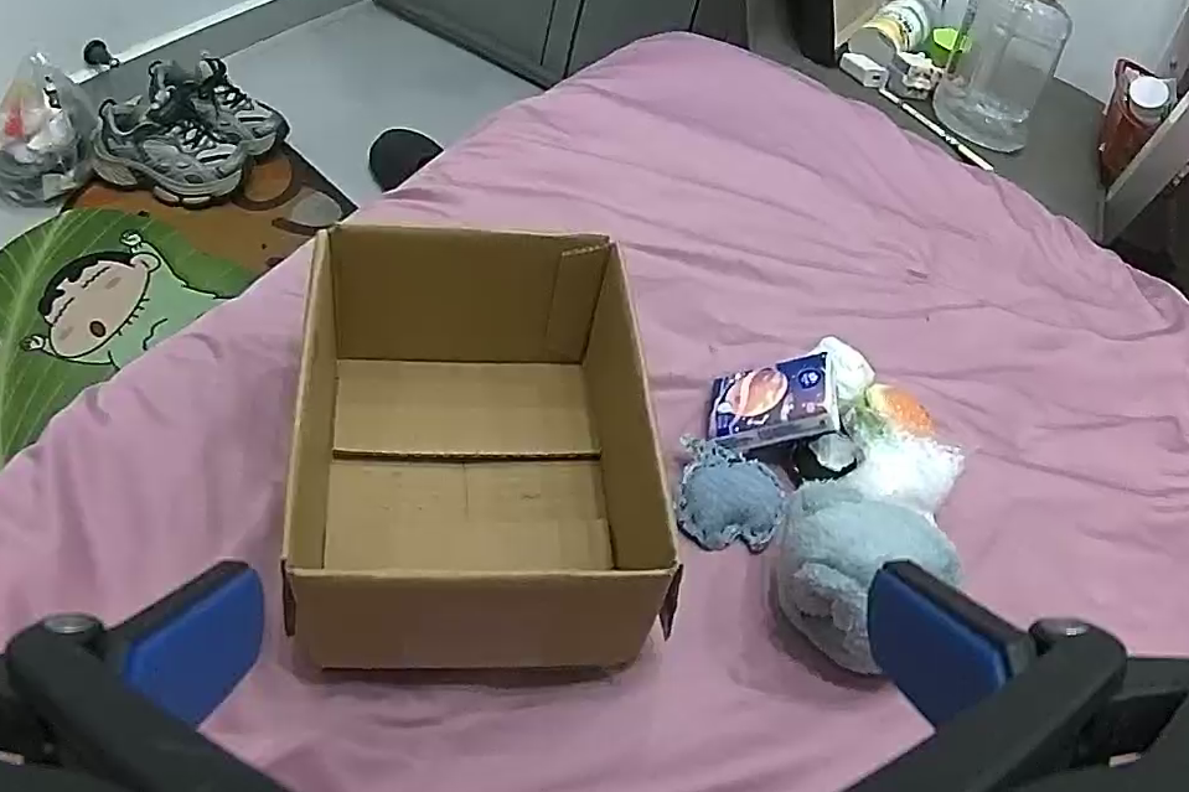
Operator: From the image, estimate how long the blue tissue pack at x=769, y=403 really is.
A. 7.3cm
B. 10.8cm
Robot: A.
